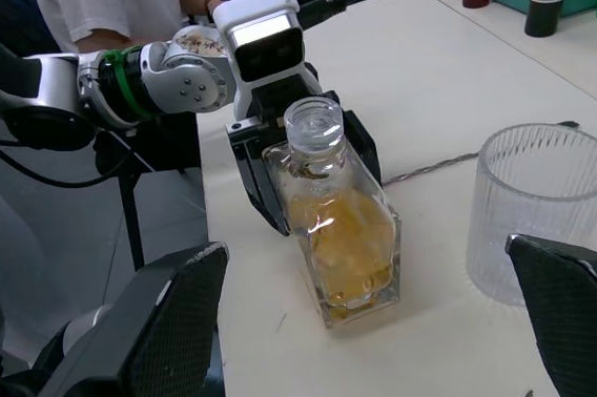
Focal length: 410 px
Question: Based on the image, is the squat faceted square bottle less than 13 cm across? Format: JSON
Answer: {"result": true}

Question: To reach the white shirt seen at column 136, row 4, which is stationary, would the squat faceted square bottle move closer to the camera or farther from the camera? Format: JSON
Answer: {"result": "farther"}

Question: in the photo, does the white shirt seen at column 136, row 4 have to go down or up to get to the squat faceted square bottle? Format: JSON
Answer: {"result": "down"}

